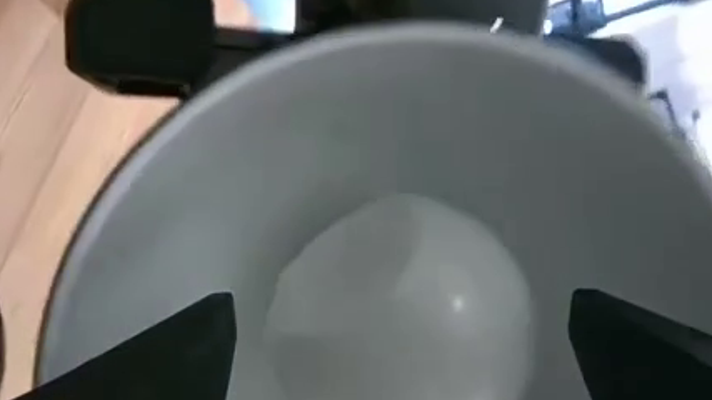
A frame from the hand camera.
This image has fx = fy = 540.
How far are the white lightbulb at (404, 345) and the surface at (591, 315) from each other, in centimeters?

5.4

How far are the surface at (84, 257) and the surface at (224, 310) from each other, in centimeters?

2.6

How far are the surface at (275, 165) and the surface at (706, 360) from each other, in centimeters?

8.3

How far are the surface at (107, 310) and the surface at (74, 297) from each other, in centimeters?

1.0

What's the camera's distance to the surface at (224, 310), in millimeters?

100

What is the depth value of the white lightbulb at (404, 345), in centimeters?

13.7

